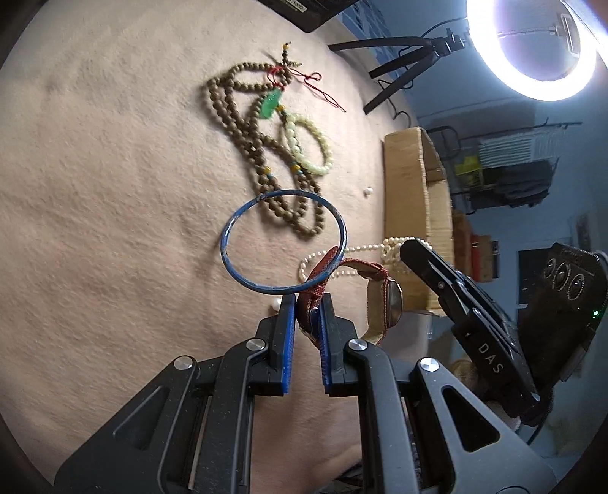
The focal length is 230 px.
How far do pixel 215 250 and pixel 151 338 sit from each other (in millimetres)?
64

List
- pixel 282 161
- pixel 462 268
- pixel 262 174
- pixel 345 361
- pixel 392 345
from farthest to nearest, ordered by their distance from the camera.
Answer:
pixel 462 268 > pixel 392 345 > pixel 282 161 > pixel 262 174 > pixel 345 361

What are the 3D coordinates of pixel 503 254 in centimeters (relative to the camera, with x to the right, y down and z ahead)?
(230.5, 17.6, 199.1)

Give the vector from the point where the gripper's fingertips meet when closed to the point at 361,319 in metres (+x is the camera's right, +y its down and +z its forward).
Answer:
(0.061, 0.052, 0.107)

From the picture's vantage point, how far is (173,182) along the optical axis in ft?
0.37

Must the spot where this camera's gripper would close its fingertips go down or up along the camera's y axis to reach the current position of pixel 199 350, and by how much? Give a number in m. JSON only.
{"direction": "down", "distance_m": 0.029}

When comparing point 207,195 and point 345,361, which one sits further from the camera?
point 207,195

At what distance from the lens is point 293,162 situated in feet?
0.59

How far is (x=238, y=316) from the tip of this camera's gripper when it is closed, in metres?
0.04

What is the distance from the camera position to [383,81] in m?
0.40

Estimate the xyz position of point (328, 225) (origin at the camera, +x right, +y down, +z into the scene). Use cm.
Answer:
(2.1, -1.2, 20.8)

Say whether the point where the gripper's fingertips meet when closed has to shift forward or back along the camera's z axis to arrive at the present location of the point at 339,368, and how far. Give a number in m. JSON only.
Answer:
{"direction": "back", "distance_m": 0.061}

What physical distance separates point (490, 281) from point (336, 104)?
203.9 cm

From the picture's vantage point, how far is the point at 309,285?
0.11 meters

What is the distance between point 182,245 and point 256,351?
0.245ft

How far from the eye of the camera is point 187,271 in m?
0.12

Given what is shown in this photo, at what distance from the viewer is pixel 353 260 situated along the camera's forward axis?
0.12m

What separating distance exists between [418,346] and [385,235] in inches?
10.87

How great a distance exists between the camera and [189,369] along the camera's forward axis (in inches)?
2.46

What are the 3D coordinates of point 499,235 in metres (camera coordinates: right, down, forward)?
(2.343, -0.047, 2.099)

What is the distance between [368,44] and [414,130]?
154mm

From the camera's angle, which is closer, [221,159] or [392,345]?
[221,159]

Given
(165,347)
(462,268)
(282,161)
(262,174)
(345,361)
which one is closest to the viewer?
(345,361)

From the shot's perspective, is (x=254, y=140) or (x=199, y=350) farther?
(x=254, y=140)

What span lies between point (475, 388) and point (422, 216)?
187 millimetres

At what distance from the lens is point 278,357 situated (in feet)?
0.24

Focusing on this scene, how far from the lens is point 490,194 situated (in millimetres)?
1924
